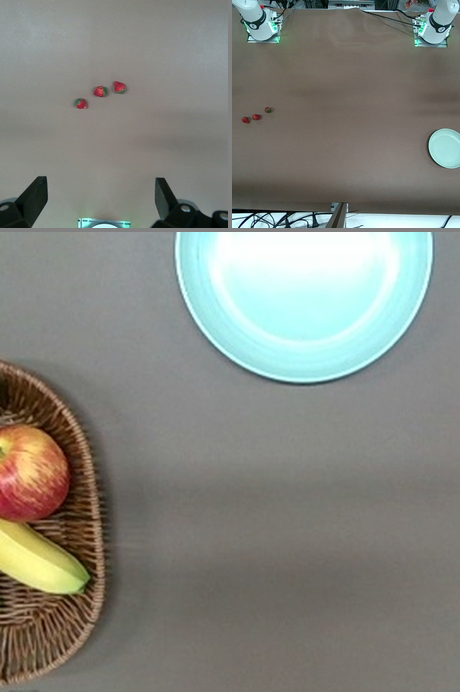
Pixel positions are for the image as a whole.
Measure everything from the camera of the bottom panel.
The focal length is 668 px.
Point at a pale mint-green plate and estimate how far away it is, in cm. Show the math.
Location: (306, 248)
Endpoints: (175, 249), (433, 249)
Size in pixels = 433 - 175 = 258 px
Actual size: about 19.9 cm
Depth = focal length * actual size / size in pixels = 668 * 19.9 / 258 = 51.5 cm
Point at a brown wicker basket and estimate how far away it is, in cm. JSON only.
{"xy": [4, 631], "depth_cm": 57.5}
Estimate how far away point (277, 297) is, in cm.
53.1
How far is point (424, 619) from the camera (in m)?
0.59
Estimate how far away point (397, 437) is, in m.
0.56
